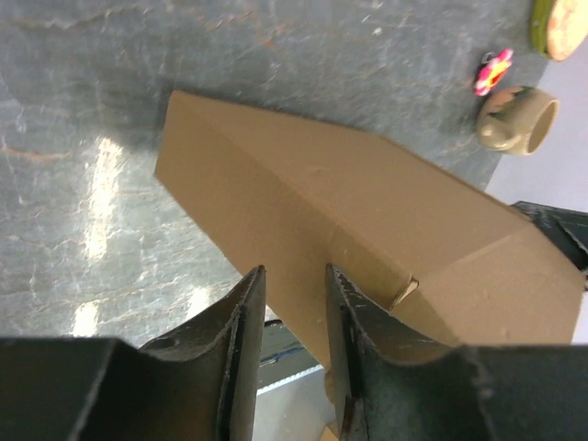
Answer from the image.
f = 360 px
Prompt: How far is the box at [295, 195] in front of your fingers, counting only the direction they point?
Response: roughly 3.8 centimetres

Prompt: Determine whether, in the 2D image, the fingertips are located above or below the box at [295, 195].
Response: below

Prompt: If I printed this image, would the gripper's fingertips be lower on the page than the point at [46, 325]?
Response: no

